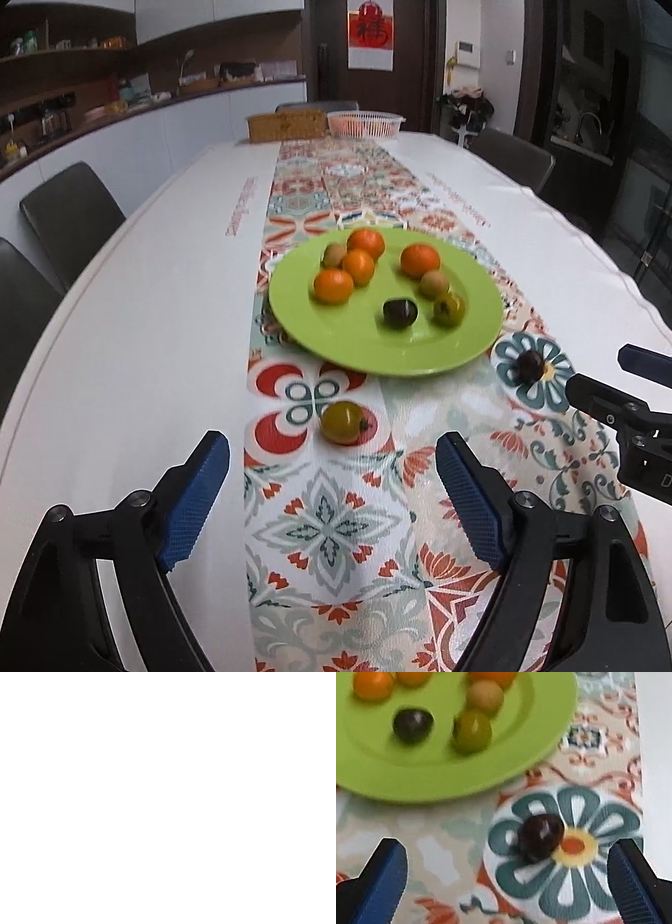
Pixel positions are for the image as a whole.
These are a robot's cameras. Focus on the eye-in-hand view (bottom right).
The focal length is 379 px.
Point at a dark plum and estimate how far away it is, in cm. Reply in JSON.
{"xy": [412, 725], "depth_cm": 25.7}
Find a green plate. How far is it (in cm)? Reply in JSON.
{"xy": [533, 743], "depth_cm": 24.9}
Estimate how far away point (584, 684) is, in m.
0.325
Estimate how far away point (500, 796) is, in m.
0.243
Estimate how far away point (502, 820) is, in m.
0.230
